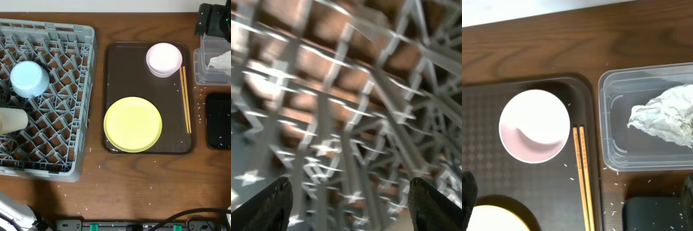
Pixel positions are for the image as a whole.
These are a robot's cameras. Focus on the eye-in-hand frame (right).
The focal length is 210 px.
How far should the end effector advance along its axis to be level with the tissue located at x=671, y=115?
9.2 inches
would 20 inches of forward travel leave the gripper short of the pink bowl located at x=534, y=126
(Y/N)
N
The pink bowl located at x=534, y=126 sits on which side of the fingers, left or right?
left
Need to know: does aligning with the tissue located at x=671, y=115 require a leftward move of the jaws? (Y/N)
N
